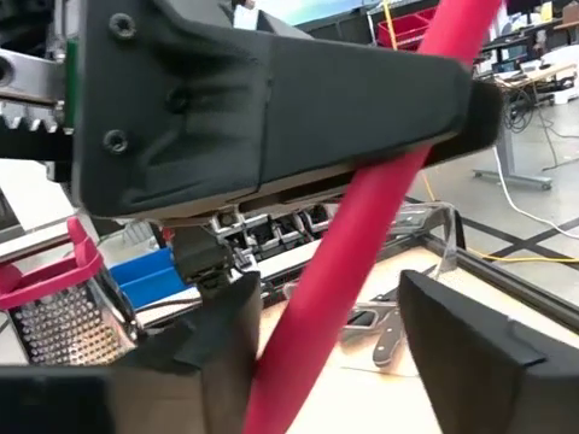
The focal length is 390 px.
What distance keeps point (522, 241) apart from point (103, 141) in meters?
2.64

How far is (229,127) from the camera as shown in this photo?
8.2 cm

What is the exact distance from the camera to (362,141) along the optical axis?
0.221 feet

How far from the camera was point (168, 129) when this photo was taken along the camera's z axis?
0.09 m

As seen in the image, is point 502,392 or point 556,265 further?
point 556,265

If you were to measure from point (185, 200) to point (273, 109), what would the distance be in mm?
29

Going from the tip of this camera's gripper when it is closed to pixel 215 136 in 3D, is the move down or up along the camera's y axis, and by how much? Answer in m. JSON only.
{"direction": "up", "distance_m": 0.037}

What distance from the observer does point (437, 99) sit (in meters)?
0.06

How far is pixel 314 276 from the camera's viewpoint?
0.272 feet

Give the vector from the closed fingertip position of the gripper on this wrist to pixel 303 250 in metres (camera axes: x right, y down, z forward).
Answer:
(0.018, 0.050, 0.708)

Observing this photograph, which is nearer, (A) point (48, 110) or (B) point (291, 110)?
(B) point (291, 110)

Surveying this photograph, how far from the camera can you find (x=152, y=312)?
0.74 m

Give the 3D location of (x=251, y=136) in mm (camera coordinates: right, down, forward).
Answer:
(-8, -16, 78)

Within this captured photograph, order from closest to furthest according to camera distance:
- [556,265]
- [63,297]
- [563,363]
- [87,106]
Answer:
1. [563,363]
2. [87,106]
3. [63,297]
4. [556,265]

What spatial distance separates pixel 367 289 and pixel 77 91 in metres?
0.58

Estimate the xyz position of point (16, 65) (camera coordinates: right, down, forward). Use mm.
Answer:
(-59, -33, 85)

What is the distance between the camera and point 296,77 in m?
0.07

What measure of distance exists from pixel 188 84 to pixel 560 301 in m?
0.50

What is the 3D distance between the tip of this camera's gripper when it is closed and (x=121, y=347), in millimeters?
483

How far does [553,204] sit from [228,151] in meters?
3.10

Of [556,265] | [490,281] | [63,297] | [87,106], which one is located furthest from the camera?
[556,265]

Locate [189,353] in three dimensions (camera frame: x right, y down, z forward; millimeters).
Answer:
(-16, 22, 61)

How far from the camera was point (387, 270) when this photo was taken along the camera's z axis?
2.136 feet

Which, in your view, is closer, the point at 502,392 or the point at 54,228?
the point at 502,392

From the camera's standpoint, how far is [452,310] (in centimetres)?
7.7

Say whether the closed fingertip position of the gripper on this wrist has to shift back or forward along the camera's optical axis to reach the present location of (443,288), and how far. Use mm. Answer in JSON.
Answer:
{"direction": "back", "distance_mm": 18}
